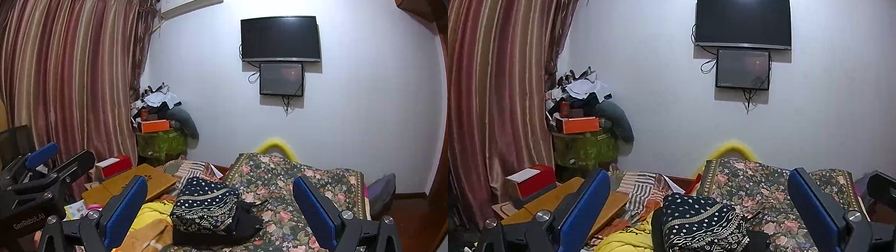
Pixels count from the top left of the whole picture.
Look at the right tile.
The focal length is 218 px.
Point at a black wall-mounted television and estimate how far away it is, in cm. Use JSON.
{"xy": [743, 20], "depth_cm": 150.4}
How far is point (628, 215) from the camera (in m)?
0.82
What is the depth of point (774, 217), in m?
0.60
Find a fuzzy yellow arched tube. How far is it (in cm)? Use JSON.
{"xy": [735, 146], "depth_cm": 165.1}
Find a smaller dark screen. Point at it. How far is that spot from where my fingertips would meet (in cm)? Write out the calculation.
Where the fingertips would meet: pixel (698, 165), depth: about 13.1 cm
Smaller dark screen: pixel (743, 69), depth: about 152.8 cm
Forward = object depth - fingertip depth = 152.8 - 13.1 = 139.7 cm
Right of the fingertips: about 32.1 cm
Down from the fingertips: about -31.5 cm
Straight-line distance = sqrt(forward^2 + right^2 + down^2) = sqrt(139.7^2 + 32.1^2 + (-31.5)^2) = 146.8 cm
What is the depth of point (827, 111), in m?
1.50
